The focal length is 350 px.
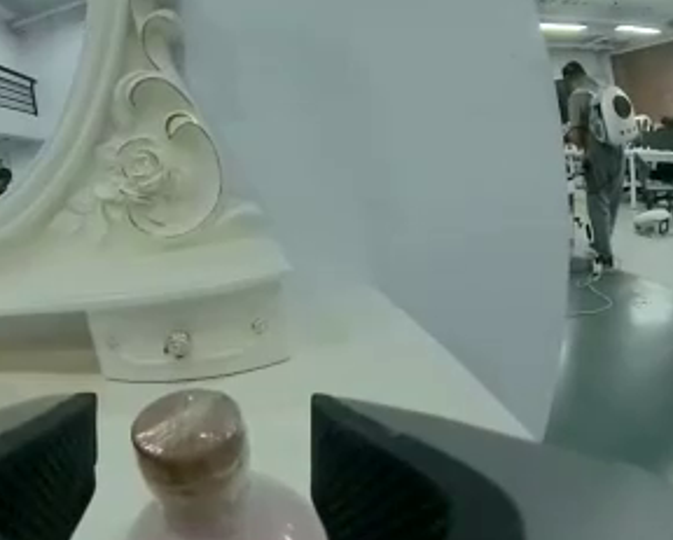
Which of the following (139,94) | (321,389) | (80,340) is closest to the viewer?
(321,389)

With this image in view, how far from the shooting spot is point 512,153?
1.539 feet

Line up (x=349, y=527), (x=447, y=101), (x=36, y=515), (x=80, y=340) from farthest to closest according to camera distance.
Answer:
(x=447, y=101) → (x=80, y=340) → (x=349, y=527) → (x=36, y=515)

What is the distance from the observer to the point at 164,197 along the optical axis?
0.33 m

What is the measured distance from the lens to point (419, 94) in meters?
0.41

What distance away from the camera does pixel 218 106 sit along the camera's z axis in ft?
1.13

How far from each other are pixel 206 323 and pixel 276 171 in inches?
7.87

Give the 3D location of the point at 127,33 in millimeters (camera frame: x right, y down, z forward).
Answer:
(-201, -250, 273)

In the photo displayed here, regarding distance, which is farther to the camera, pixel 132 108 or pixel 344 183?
pixel 344 183

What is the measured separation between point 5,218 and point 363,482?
1.428 ft

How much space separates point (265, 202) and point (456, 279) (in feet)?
0.88

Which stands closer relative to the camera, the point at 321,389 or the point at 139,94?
the point at 321,389

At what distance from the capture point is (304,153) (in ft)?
1.27

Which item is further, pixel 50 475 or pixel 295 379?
pixel 295 379

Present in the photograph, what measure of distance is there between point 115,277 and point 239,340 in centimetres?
13.3

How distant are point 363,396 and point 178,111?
1.029 ft

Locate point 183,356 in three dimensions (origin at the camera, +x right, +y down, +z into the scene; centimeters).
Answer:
(-11.6, 7.1, 25.8)

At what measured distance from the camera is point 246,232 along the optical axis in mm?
364

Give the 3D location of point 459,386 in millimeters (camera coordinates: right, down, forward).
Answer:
(87, 80, 255)

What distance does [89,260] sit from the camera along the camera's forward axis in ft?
1.09

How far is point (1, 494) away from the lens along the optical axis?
4.1 cm

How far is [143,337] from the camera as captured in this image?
250mm

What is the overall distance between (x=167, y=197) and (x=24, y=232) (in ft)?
0.61
